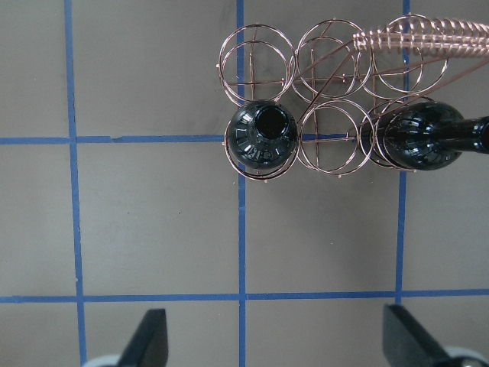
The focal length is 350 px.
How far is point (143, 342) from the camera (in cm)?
11.6
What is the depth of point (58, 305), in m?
0.534
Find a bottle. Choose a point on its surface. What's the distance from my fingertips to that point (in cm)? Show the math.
Where the fingertips would meet: pixel (272, 314), depth ≈ 16.0 cm
Bottle: pixel (262, 131), depth ≈ 26.1 cm
Forward = object depth - fingertip depth = 26.1 - 16.0 = 10.1 cm
Right of the fingertips ≈ -0.1 cm
Down from the fingertips ≈ -9.7 cm
Total distance = sqrt(forward^2 + right^2 + down^2) = sqrt(10.1^2 + (-0.1)^2 + (-9.7)^2) = 14.0 cm
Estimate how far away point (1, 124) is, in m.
0.508
